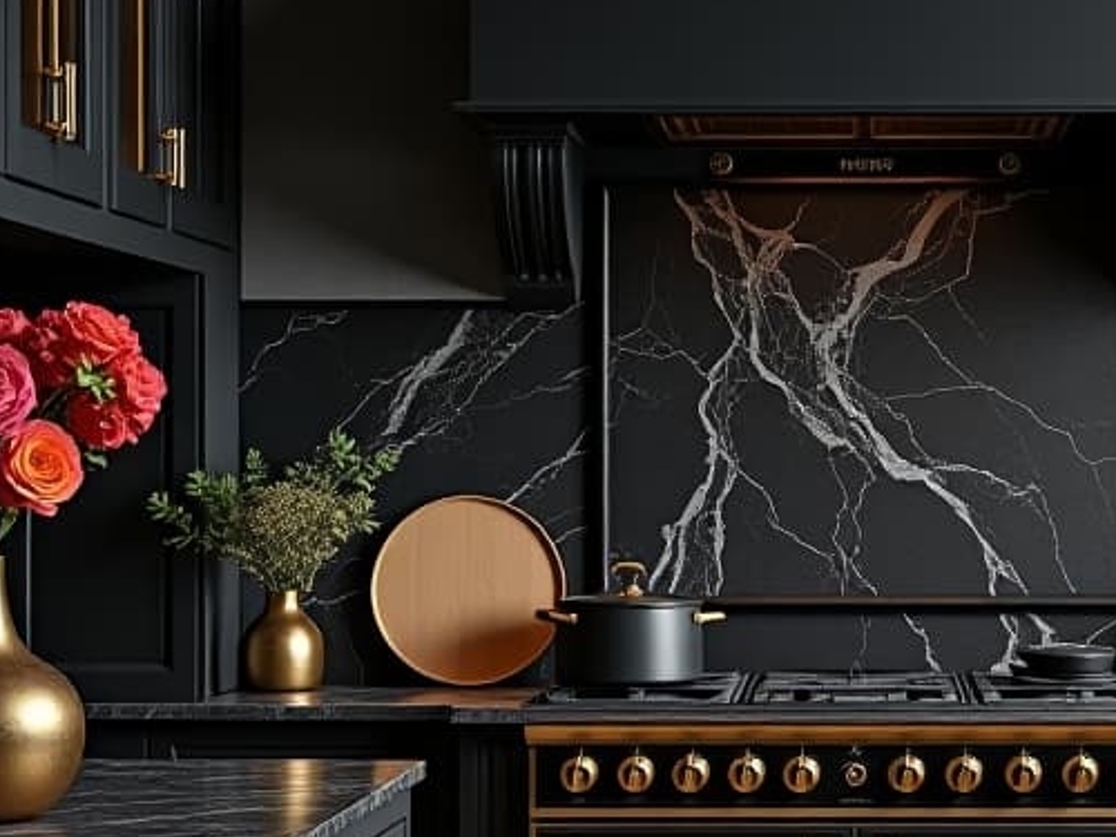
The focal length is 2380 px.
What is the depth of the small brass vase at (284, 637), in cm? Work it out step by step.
Opposite edges: (282, 590), (282, 696)
Actual size ≈ 19.1 cm
Apparent size = 696 − 590 = 106 px
Distance = focal length × actual size ÷ apparent size = 2380 × 19.1 ÷ 106 = 428.8 cm
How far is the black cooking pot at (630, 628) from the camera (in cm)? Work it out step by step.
Opposite edges: (538, 618), (723, 618)
Actual size ≈ 32.0 cm
Apparent size = 723 − 538 = 185 px
Distance = focal length × actual size ÷ apparent size = 2380 × 32.0 ÷ 185 = 411.7 cm
